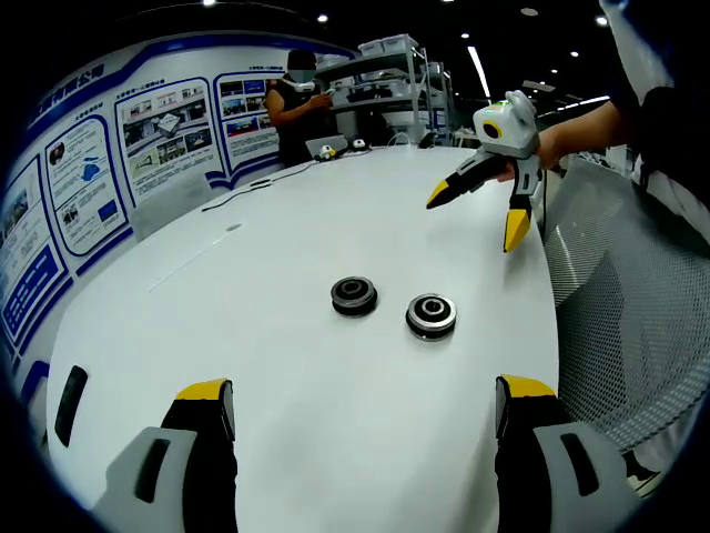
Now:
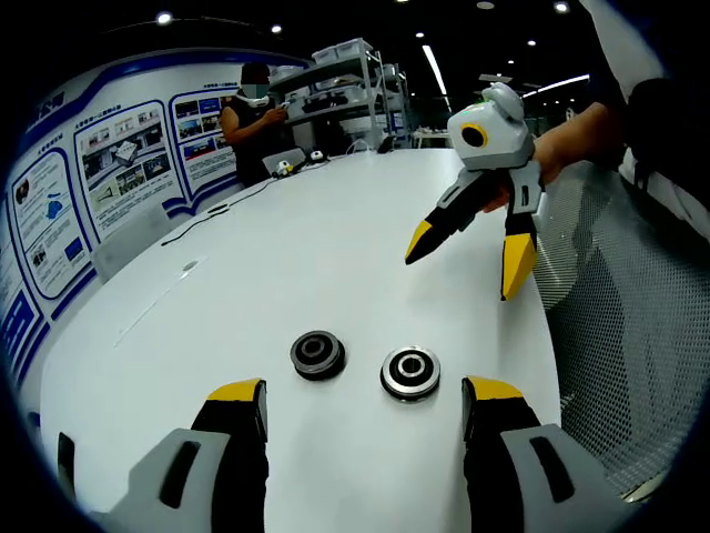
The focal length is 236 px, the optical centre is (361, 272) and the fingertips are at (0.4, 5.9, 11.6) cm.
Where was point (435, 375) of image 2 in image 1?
[452, 317]
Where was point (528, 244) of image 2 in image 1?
[525, 217]
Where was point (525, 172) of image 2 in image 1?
[528, 163]
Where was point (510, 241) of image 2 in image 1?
[512, 213]
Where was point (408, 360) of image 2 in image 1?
[430, 303]
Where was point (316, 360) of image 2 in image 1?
[354, 296]
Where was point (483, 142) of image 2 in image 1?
[498, 136]
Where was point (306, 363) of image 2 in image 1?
[344, 298]
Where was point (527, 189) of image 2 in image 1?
[528, 177]
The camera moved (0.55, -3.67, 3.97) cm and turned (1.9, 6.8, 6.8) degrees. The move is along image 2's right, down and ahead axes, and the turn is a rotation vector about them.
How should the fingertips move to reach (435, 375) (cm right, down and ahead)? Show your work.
In image 1: (452, 317)
Lens distortion: too large to triangulate
Estimated depth ≈ 14.5 cm
Right of the camera ≈ 5.1 cm
Down from the camera ≈ 7.1 cm
Offset = (right, down, depth) − fingertips = (5.1, 7.1, 14.5) − (0.4, 5.9, 11.6) = (4.7, 1.2, 2.9) cm
Would the fingertips close on that exact spot? no
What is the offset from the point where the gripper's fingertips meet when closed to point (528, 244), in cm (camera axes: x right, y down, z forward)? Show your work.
In image 1: (525, 217)
Lens distortion: too large to triangulate
Estimated depth ≈ 13.9 cm
Right of the camera ≈ 12.1 cm
Down from the camera ≈ -2.0 cm
Offset = (right, down, depth) − fingertips = (12.1, -2.0, 13.9) − (0.4, 5.9, 11.6) = (11.7, -7.9, 2.3) cm
Would the fingertips close on that exact spot? no
